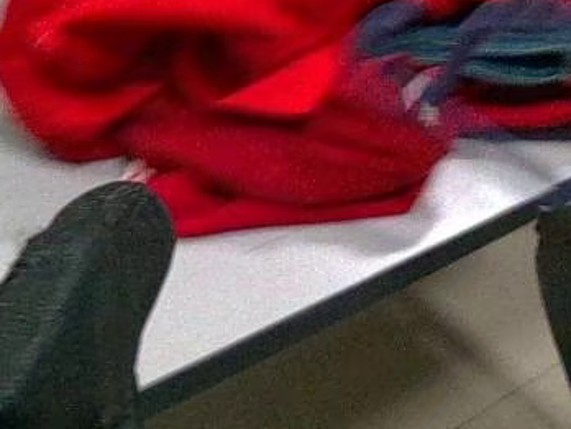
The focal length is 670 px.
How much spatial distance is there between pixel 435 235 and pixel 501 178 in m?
0.058

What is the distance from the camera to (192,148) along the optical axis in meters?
0.299

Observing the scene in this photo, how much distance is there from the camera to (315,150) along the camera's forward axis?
288 mm

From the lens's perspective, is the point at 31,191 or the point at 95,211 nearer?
the point at 95,211

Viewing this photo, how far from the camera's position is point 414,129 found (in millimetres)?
289

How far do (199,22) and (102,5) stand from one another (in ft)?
0.152

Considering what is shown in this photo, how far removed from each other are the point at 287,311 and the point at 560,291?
16.5 cm

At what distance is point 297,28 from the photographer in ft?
1.040

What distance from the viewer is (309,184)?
0.289 meters

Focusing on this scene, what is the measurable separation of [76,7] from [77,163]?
0.254 feet

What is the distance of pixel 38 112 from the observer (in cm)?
32.6

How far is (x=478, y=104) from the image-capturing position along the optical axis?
348 mm

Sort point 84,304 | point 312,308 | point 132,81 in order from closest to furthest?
point 84,304, point 312,308, point 132,81

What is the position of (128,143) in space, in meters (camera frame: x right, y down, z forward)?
(-0.076, -0.034, 0.326)

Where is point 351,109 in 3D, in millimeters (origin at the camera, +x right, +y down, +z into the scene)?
(29, -46, 293)

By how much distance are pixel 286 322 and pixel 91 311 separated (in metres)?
0.181

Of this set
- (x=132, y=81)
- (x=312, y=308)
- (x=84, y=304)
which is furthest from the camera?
(x=132, y=81)

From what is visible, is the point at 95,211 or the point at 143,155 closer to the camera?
the point at 95,211

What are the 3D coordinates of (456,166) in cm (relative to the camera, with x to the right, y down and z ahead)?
(8.4, -2.3, 32.6)

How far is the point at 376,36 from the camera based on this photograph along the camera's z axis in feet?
1.107

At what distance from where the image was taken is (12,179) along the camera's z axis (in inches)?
12.99

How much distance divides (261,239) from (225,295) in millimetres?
35
